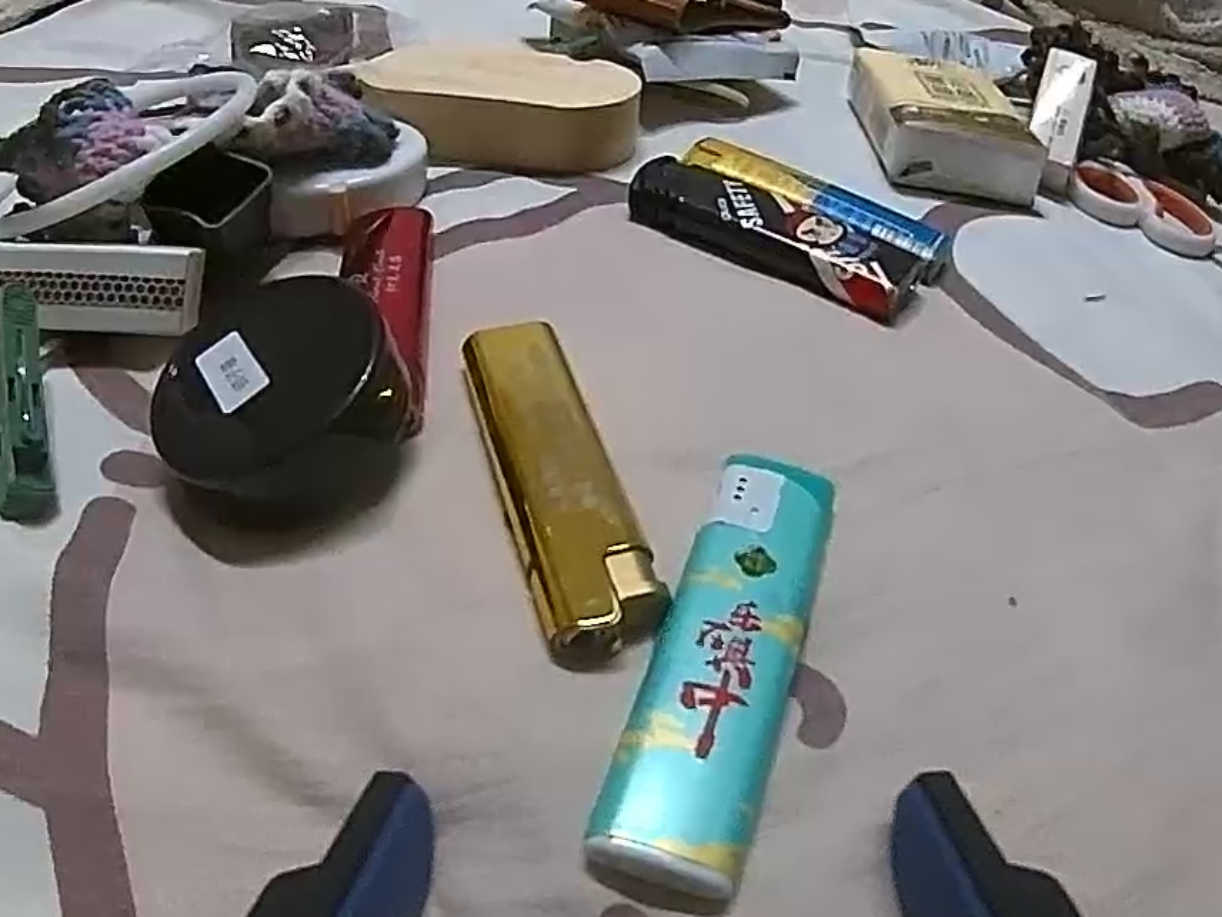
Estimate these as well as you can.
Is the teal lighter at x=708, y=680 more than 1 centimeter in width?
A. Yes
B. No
A. Yes

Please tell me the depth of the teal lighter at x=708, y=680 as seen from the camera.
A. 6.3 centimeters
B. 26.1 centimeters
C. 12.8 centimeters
C. 12.8 centimeters

